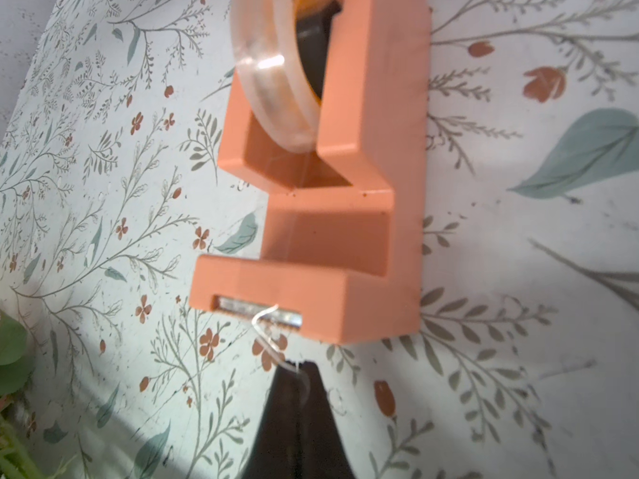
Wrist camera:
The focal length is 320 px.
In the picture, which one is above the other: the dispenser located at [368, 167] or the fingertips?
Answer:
the dispenser located at [368, 167]
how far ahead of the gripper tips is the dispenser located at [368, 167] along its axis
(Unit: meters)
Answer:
0.005 meters
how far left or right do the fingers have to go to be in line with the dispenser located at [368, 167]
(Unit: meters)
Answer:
0.015 meters right
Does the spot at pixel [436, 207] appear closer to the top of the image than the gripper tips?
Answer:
yes
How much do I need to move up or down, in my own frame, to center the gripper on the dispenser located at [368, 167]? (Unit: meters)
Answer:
0.062 meters up
